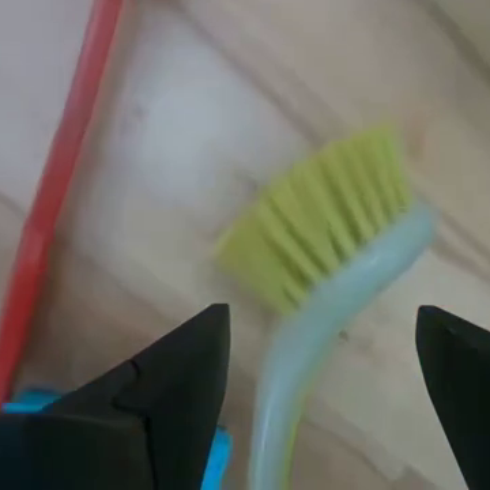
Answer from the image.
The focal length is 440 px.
To slide the red brush located at (38, 232) away from the yellow brush located at (334, 230), which way do I push it, left or right, from the camera's view? Left.
To blur out the red brush located at (38, 232) for privacy, which half of the image can stay sharp, right or left? Right.
A person stands in front of the camera, facing it. Which of their hands, right or left, is farther from the yellow brush located at (334, 230)? Right.
